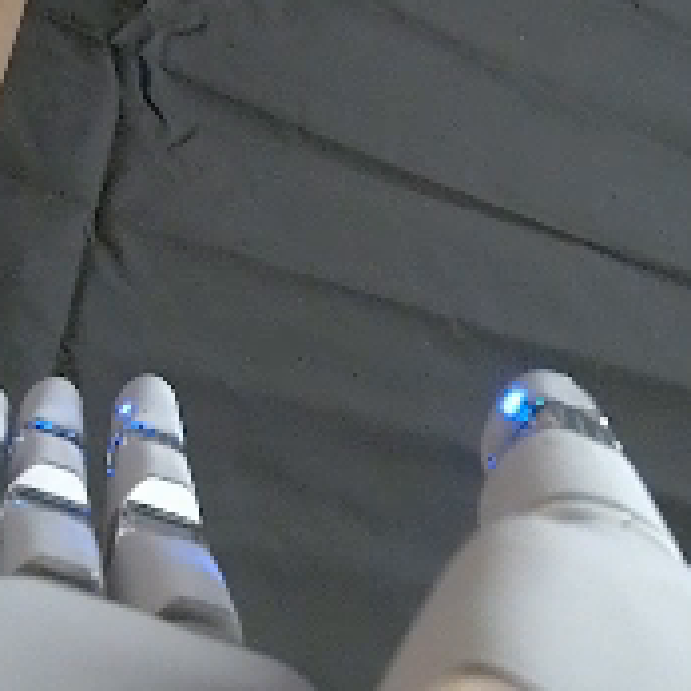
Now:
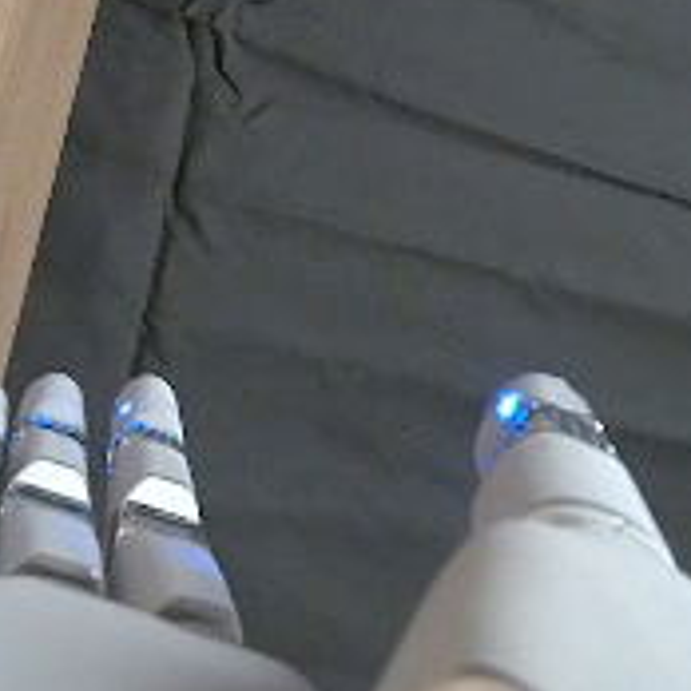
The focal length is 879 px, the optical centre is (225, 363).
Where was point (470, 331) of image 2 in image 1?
[390, 367]
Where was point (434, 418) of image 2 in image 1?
[352, 451]
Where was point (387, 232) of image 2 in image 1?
[309, 265]
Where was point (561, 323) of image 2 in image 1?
[479, 362]
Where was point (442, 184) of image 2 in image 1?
[365, 221]
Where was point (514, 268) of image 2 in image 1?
[433, 305]
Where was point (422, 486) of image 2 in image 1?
[338, 518]
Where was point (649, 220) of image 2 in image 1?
[564, 263]
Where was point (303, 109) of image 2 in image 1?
[229, 140]
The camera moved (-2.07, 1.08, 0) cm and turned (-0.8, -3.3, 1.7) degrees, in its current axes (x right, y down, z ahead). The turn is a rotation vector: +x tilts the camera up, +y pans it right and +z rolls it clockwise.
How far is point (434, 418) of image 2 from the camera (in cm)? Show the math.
Same point in image 1: (352, 451)
Lens distortion: small
Corrected for the turn = (352, 451) rotated by (0.8, 3.3, -1.7) degrees = (406, 435)
Shift in x = 406 − 434 = -28 px
Pixels from centre = 406 − 225 = 181 px
Depth = (focal length × move right − pixels from centre × move ahead) / shift = (879 × (-2.07) − 181 × 0) / (-28) = (-1819.53 − 0) / (-28) = -1819.53 / (-28) = 65.0 cm
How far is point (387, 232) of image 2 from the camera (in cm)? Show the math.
Same point in image 1: (309, 265)
Lens distortion: small, but non-square pixels can throw off triangulation
Depth ≈ 64.2 cm
